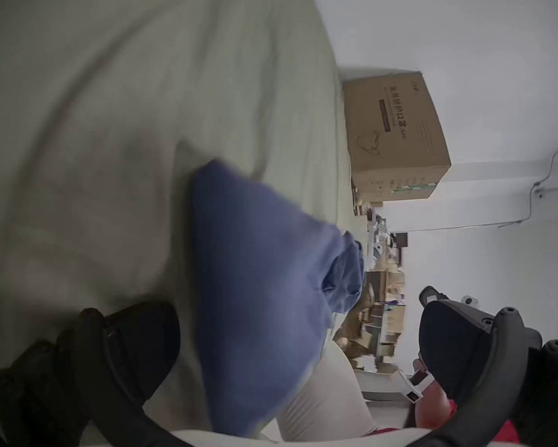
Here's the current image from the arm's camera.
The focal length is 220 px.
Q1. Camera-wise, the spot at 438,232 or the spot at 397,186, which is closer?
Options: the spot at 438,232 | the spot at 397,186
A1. the spot at 397,186

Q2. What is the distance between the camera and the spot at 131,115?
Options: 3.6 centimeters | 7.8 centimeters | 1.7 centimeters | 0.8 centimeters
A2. 7.8 centimeters

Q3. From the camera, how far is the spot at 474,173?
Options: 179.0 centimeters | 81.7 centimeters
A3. 179.0 centimeters

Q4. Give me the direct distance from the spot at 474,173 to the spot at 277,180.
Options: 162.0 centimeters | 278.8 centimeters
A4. 278.8 centimeters

